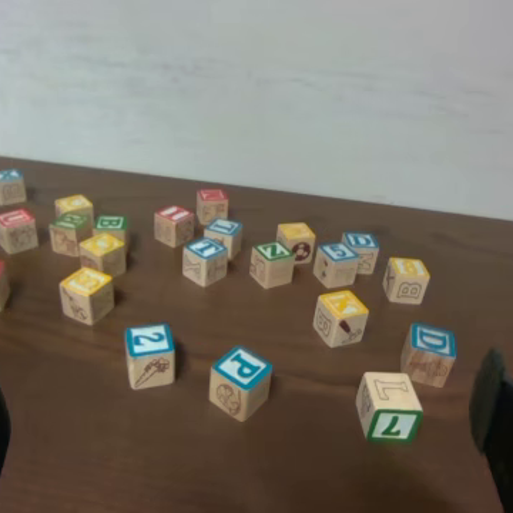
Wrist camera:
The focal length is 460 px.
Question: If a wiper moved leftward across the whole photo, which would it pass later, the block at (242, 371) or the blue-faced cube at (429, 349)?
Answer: the block

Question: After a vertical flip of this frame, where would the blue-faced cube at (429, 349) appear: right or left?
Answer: right

